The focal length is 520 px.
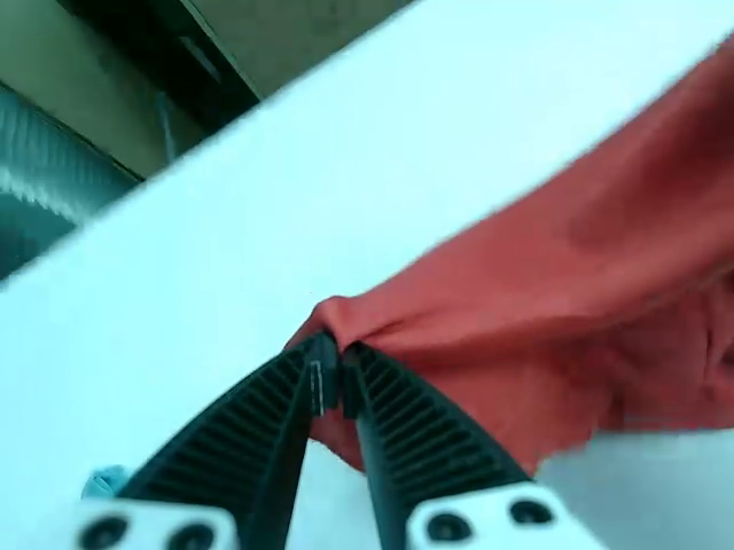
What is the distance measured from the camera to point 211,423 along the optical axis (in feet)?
0.315

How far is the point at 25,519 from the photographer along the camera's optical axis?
15.28 inches

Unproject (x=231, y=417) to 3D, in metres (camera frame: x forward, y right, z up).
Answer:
(0.098, -0.026, -0.027)

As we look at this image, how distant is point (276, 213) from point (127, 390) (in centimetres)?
18.2

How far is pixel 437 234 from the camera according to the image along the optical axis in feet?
1.181

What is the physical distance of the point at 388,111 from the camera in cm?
43.4

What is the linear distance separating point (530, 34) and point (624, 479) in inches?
12.95

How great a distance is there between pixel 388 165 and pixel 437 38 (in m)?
0.135

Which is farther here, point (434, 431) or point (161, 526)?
point (434, 431)

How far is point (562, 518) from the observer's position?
0.238 feet

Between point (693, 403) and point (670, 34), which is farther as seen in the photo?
point (670, 34)

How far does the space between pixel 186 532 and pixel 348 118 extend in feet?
1.363

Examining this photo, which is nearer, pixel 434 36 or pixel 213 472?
pixel 213 472

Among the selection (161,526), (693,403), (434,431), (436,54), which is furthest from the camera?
(436,54)

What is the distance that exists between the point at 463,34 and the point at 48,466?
483 millimetres

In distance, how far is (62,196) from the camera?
120.3 cm

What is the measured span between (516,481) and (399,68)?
428 mm

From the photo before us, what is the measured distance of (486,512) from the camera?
0.074 m

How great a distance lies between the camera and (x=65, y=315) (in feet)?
1.575

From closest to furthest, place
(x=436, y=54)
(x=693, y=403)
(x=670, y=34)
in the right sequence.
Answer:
(x=693, y=403)
(x=670, y=34)
(x=436, y=54)

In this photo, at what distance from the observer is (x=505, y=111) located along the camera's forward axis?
386mm

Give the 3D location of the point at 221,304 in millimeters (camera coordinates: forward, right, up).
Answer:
(409, -114, -22)

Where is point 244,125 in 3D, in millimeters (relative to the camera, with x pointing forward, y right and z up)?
(502, -118, 146)
